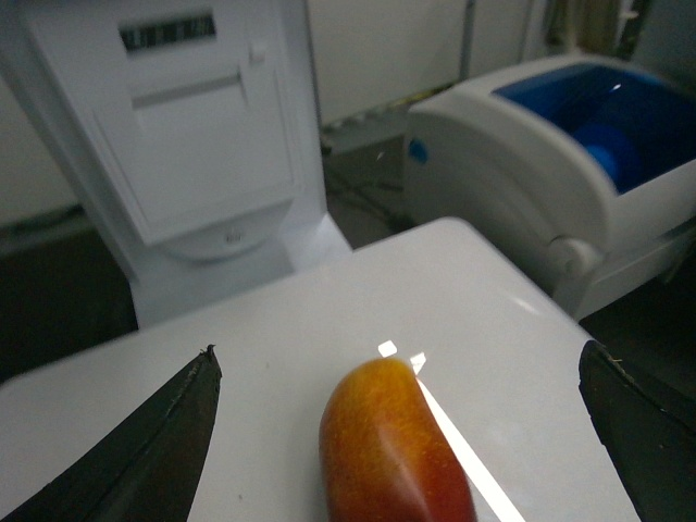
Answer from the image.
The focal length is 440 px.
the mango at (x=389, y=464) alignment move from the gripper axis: 3 mm right and 82 mm down
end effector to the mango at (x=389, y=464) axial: 33 mm
